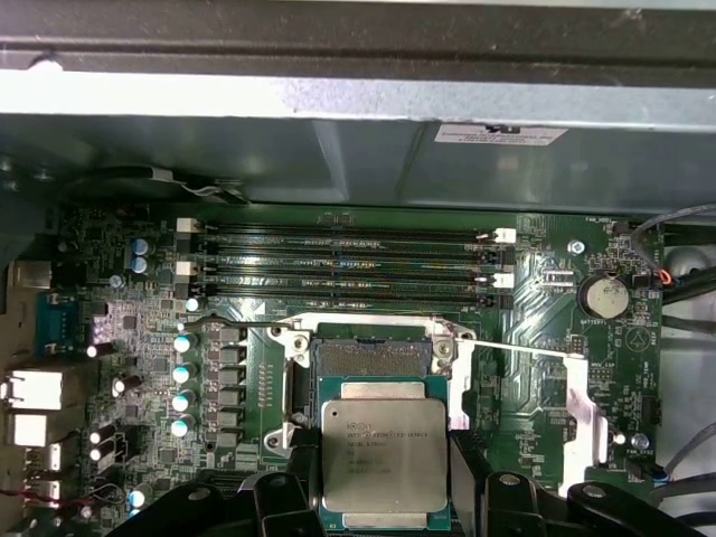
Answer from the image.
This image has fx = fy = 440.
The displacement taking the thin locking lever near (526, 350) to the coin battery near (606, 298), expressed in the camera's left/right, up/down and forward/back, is 0.037 metres right, 0.026 metres up and 0.006 metres back.
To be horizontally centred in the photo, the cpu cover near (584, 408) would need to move left.
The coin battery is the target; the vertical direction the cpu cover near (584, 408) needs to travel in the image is up.
